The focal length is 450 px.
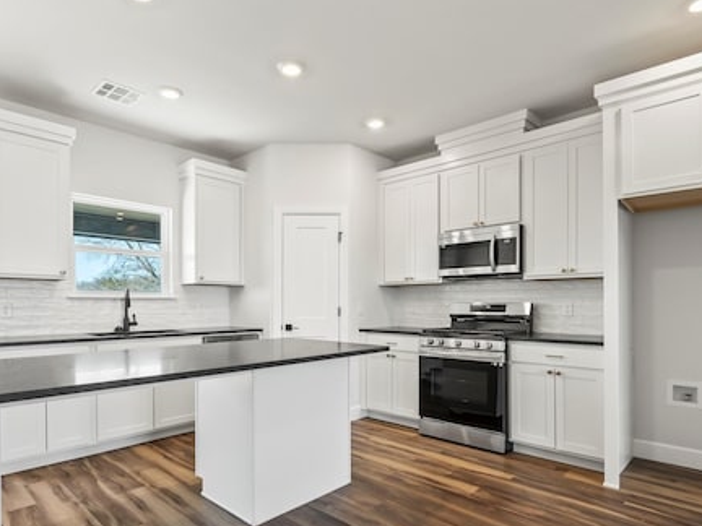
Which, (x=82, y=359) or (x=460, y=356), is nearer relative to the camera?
(x=82, y=359)

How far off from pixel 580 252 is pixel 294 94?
8.41 feet

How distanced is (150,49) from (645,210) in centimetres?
363

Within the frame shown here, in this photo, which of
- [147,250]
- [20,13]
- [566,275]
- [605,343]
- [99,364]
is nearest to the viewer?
[99,364]

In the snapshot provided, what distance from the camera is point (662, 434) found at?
11.0 ft

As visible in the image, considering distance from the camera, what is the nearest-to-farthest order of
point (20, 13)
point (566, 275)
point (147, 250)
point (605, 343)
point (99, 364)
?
1. point (99, 364)
2. point (20, 13)
3. point (605, 343)
4. point (566, 275)
5. point (147, 250)

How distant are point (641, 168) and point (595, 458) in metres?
1.98

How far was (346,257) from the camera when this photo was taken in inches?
182

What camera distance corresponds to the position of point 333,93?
3643mm

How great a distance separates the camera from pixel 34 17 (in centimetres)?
259

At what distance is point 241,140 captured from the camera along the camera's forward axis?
15.2 feet

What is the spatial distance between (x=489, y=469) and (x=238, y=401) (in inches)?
75.0

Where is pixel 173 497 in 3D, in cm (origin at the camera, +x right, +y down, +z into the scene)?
(-109, 144, 266)

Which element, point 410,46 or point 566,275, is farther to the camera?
point 566,275

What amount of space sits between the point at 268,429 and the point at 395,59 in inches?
99.1

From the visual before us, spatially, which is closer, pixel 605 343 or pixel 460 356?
pixel 605 343

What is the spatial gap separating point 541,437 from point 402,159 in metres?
3.28

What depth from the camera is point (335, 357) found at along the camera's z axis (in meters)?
2.64

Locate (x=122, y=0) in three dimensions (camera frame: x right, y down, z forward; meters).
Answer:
(-1.24, -1.41, 2.49)

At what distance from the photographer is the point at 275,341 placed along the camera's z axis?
308cm

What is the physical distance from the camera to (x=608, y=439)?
116 inches

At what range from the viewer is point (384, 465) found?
10.7ft

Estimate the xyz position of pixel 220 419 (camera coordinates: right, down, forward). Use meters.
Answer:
(-0.77, 0.92, 2.57)
